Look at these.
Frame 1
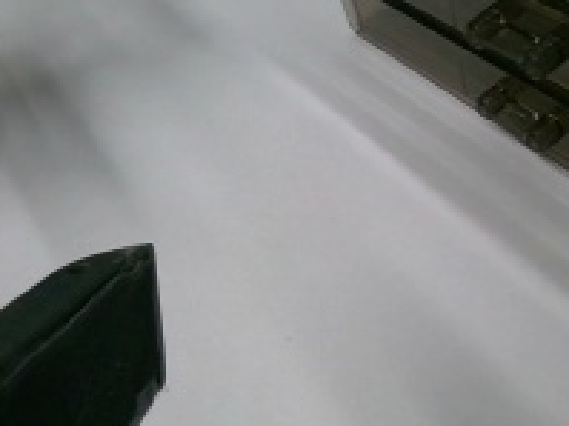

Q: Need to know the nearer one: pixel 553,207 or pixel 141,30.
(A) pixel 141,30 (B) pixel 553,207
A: (B)
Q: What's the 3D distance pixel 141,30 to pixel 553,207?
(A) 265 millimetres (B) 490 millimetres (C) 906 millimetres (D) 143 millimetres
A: (A)
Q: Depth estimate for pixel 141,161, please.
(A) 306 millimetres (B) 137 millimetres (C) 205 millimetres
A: (A)
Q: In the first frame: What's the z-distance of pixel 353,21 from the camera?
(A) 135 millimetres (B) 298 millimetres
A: (B)
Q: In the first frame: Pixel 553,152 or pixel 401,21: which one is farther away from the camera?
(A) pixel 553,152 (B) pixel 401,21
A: (B)
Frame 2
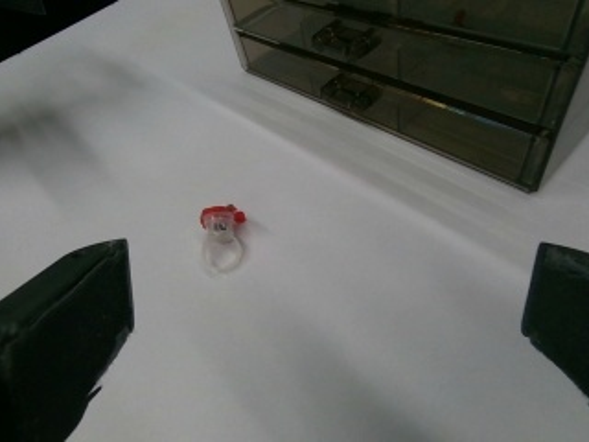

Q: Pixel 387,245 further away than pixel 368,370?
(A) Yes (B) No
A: (A)
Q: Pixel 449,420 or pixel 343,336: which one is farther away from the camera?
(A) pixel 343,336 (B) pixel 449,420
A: (A)
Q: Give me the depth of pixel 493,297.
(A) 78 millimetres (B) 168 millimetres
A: (B)
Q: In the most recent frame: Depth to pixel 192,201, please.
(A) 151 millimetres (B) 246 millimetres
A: (B)
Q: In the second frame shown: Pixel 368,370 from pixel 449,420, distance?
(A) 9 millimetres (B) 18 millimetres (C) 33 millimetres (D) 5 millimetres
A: (C)
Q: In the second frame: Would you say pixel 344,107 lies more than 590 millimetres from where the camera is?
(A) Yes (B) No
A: (B)
